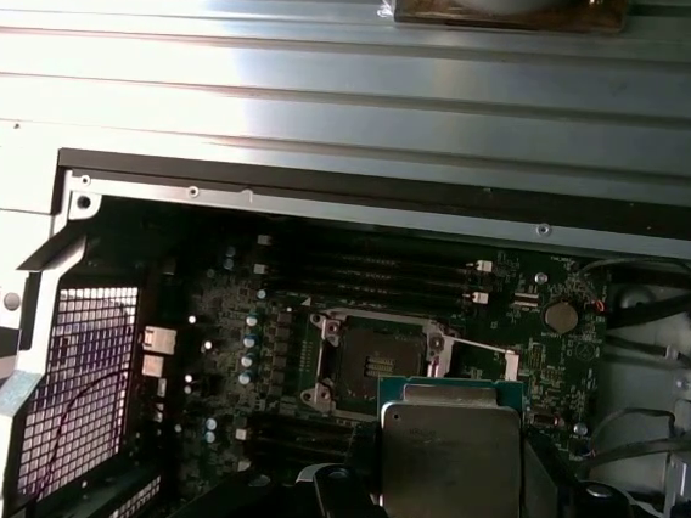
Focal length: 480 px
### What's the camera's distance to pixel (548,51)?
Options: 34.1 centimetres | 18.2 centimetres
34.1 centimetres

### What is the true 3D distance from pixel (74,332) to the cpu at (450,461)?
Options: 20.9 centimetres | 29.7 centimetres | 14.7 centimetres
20.9 centimetres

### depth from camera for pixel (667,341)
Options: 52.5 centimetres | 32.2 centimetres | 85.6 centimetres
32.2 centimetres

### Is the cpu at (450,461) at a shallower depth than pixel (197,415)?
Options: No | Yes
Yes

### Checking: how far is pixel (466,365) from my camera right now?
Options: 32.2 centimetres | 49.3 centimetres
32.2 centimetres

